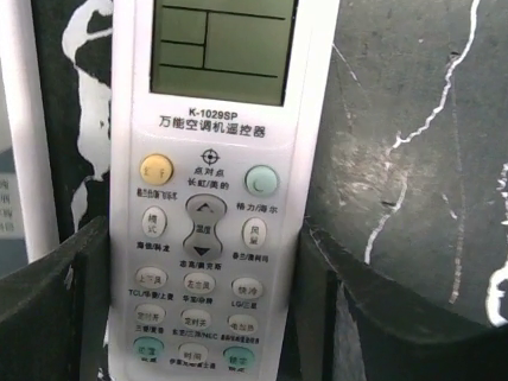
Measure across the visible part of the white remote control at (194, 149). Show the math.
Physical size ~ 4.8 cm
Endpoints: (112, 140), (311, 162)
Size in the image = sqrt((311 - 112)**2 + (162 - 140)**2) = 200 px
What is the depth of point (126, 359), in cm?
14.4
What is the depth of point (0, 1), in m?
0.124
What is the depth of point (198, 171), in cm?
12.4
